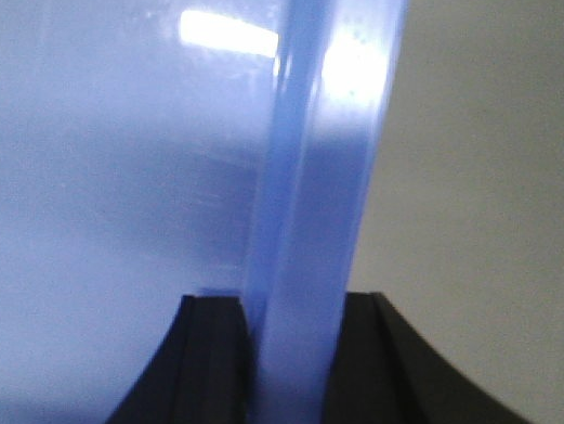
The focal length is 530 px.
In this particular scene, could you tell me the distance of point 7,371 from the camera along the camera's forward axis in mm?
151

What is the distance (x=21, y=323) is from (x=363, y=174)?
107 mm

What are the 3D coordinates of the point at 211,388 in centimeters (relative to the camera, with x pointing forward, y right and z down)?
(8.2, -1.1, 2.6)

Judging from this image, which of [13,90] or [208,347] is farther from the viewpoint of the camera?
[13,90]

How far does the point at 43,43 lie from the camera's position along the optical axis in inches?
5.33

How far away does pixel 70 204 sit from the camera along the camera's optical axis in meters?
0.143

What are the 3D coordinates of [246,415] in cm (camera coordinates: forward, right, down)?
(9.6, -0.6, 3.6)

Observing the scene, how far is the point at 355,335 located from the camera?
9.5 centimetres

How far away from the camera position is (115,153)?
0.465 feet

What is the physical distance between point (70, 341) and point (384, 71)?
0.369ft

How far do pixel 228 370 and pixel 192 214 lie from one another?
2.63 inches

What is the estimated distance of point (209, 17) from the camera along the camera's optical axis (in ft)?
0.438

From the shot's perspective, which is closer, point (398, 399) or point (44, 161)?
point (398, 399)

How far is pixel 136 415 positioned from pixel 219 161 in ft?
0.261

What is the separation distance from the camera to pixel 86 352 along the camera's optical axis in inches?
5.95

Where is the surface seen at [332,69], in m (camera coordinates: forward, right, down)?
(0.096, 0.009, -0.026)

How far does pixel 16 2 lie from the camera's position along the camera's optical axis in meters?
0.134

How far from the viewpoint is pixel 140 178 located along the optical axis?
5.65 inches

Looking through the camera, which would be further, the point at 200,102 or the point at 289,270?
the point at 200,102

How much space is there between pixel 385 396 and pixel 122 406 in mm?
39
